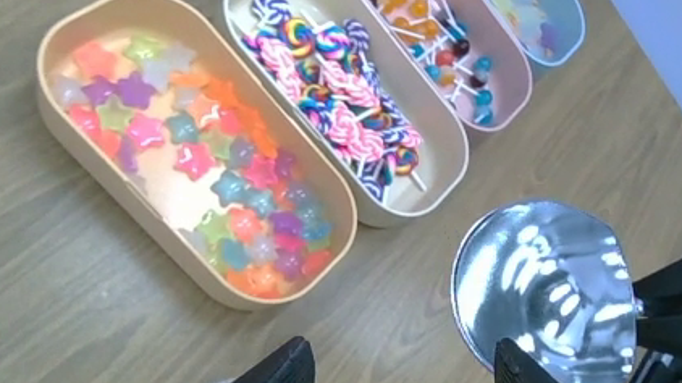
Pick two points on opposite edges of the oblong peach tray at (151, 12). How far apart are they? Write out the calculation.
Physical size ≈ 10.7 cm
Edges: (128, 210), (259, 83)
Size in pixels = √((259 - 128)² + (210 - 83)²) = 182 px
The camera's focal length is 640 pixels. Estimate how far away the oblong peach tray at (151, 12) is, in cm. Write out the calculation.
Distance = focal length × physical size / size in pixels = 640 × 10.7 / 182 = 37.6 cm
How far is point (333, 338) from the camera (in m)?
0.41
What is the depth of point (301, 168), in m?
0.40
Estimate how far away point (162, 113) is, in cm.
37.2
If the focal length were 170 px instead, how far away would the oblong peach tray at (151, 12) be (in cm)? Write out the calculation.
Distance = focal length × physical size / size in pixels = 170 × 10.7 / 182 = 10.0 cm
